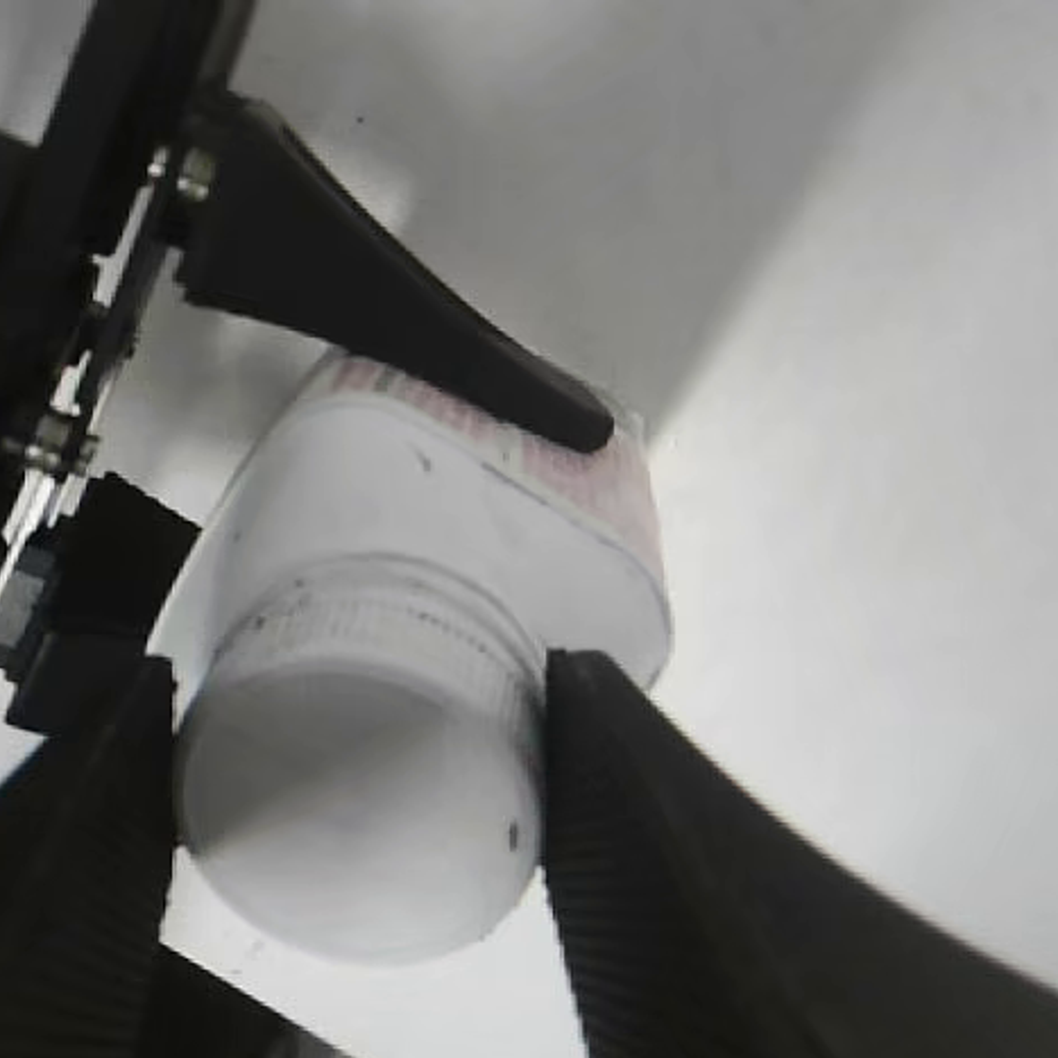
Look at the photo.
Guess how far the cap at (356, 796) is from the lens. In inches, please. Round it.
around 4 in

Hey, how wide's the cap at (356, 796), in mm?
around 35 mm

